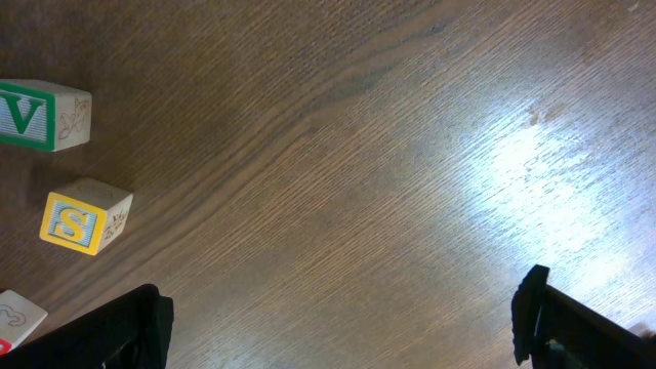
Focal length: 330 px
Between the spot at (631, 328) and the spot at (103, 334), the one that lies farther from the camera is the spot at (631, 328).
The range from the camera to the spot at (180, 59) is 18.9 centimetres.
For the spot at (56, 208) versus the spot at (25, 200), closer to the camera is the spot at (56, 208).
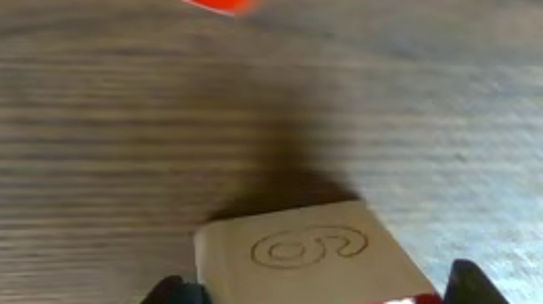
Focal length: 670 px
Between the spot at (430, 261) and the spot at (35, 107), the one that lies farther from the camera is the spot at (430, 261).
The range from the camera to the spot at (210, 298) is 9.8 centimetres.
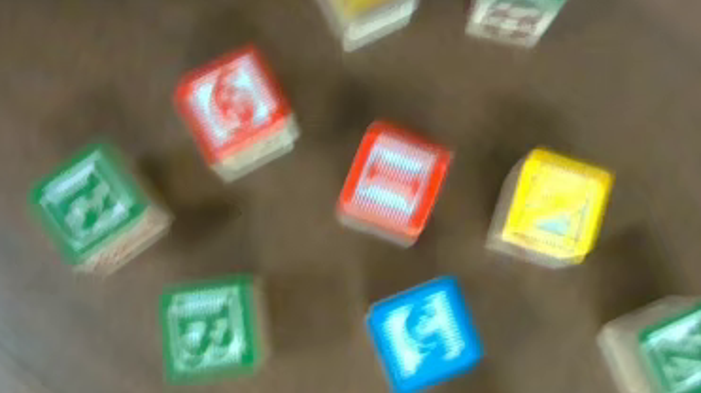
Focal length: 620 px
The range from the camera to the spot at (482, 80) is 24.8 centimetres.
